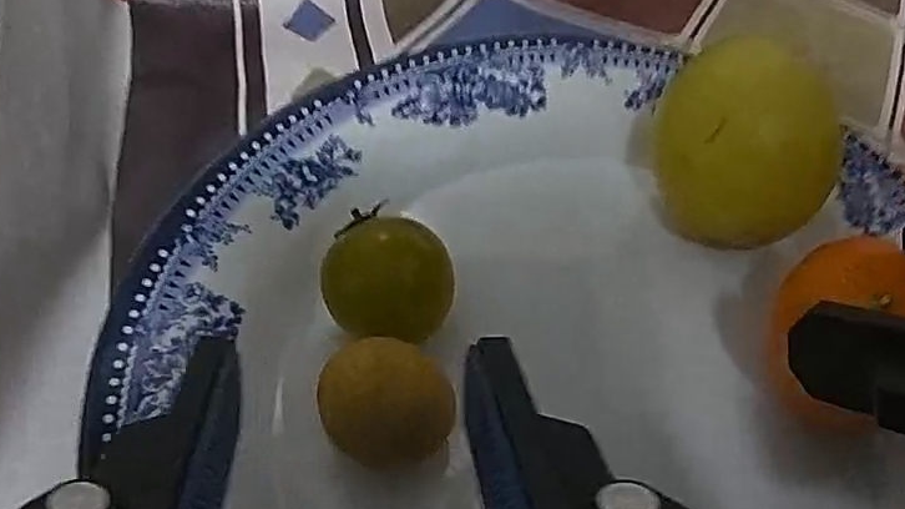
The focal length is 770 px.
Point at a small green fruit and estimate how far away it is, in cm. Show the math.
Location: (388, 278)
Edge pixels: (321, 269), (456, 286)
Size in pixels = √((456 - 321)² + (286 - 269)²) = 136 px
Physical size ≈ 2.9 cm
Depth = focal length · physical size / size in pixels = 770 · 2.9 / 136 = 16.4 cm
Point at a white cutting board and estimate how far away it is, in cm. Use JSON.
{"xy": [41, 191], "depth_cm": 17.0}
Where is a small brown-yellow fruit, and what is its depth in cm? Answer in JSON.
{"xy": [385, 399], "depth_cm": 13.9}
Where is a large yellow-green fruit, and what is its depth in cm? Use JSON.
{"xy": [743, 141], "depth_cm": 15.3}
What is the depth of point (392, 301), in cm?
15.6
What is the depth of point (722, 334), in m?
0.16
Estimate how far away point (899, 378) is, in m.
0.10
